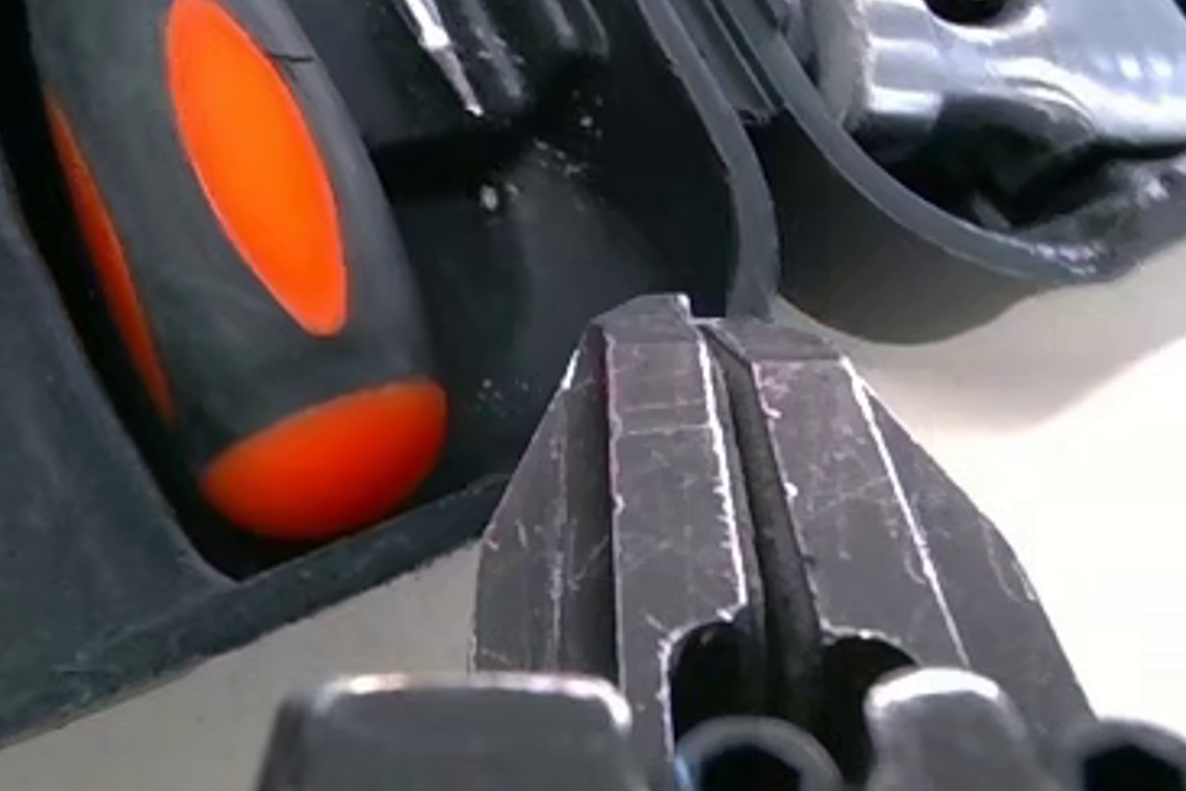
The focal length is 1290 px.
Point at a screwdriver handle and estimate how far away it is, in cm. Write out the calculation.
Location: (238, 228)
Edges: (54, 129), (298, 32)
Size in pixels = sqrt((298 - 54)**2 + (129 - 32)**2) = 263 px
Physical size ~ 2.2 cm
Distance from the camera = focal length * physical size / size in pixels = 1290 * 2.2 / 263 = 10.8 cm
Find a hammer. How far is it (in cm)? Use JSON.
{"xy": [1087, 59], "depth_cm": 16.0}
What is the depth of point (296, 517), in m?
0.105
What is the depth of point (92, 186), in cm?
10.6
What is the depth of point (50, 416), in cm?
9.5
